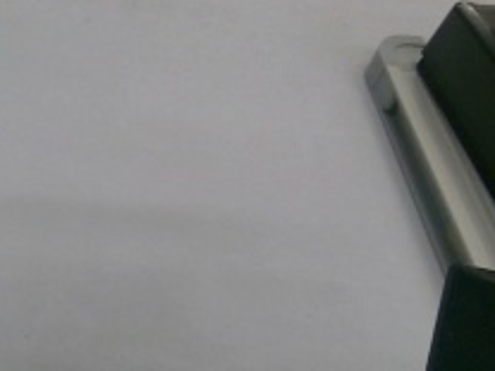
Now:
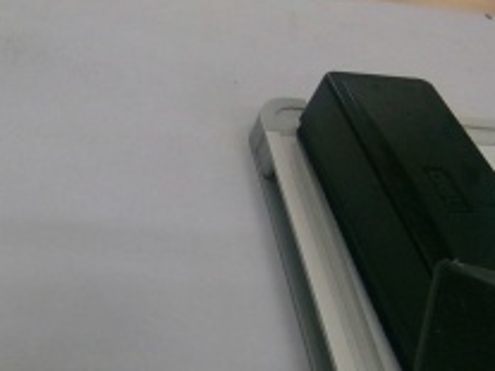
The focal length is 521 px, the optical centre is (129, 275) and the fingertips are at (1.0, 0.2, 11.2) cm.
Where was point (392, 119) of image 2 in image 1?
out of view
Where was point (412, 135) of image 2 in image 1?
out of view
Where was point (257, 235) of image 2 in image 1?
[381, 167]
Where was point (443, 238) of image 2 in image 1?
out of view
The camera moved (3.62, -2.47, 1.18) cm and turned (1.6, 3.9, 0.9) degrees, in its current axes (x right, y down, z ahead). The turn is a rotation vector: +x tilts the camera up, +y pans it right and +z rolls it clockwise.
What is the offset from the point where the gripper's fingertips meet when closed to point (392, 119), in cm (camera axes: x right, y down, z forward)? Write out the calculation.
In image 1: out of view, so can't triangulate
Estimated depth ≈ 19.4 cm
Right of the camera = (x − centre x) × depth / focal length = (392 − 129) × 19.4 / 521 = 9.8 cm
Down from the camera = (y − centre y) × depth / focal length = (119 − 275) × 19.4 / 521 = -5.8 cm
Offset = (right, down, depth) − fingertips = (9.8, -5.8, 19.4) − (1.0, 0.2, 11.2) = (8.8, -6.0, 8.2) cm
Between the fingers? no
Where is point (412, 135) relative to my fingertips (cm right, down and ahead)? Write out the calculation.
In image 1: out of view, so can't triangulate
Estimated depth ≈ 18.9 cm
Right of the camera = (x − centre x) × depth / focal length = (412 − 129) × 18.9 / 521 = 10.3 cm
Down from the camera = (y − centre y) × depth / focal length = (135 − 275) × 18.9 / 521 = -5.1 cm
Offset = (right, down, depth) − fingertips = (10.3, -5.1, 18.9) − (1.0, 0.2, 11.2) = (9.3, -5.3, 7.7) cm
Between the fingers? no
